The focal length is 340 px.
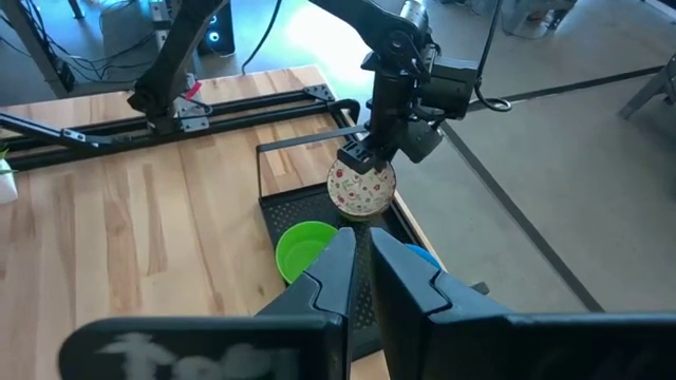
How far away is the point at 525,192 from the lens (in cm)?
192.6

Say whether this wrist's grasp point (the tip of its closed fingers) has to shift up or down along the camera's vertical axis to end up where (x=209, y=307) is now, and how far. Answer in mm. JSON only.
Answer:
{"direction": "down", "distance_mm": 166}

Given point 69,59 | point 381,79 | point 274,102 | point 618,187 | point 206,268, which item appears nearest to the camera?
point 381,79

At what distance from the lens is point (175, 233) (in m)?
0.594

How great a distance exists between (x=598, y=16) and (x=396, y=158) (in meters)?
3.386

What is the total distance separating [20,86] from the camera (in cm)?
183.1

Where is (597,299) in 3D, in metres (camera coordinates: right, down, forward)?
(1.207, 0.514, 1.578)

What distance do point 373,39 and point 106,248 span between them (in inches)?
20.80

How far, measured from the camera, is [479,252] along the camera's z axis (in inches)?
64.45

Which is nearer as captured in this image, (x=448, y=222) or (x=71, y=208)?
(x=71, y=208)

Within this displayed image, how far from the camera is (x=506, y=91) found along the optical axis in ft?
8.288

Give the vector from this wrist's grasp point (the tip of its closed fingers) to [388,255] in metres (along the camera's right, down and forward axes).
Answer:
(0.002, -0.002, -0.024)

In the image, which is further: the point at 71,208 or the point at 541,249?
the point at 541,249

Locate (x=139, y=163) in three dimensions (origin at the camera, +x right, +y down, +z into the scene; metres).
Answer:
(-0.386, -0.050, 0.674)

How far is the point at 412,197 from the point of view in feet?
5.847

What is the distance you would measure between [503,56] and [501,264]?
1.995 m

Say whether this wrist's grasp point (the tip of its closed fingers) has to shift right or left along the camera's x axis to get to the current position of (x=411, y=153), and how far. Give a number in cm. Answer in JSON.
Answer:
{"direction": "right", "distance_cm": 10.1}

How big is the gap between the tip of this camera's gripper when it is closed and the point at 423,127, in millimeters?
422

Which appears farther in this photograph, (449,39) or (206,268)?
(449,39)

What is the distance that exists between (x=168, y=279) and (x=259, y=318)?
588mm

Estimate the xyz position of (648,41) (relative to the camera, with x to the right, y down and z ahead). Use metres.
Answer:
(3.065, -1.442, 3.364)

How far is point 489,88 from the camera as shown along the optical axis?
99.49 inches

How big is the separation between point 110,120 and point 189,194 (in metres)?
0.263

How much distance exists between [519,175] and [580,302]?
745 mm

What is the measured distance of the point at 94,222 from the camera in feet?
1.929

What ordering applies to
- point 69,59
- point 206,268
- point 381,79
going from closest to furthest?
point 381,79, point 206,268, point 69,59

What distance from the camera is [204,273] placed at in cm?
56.0
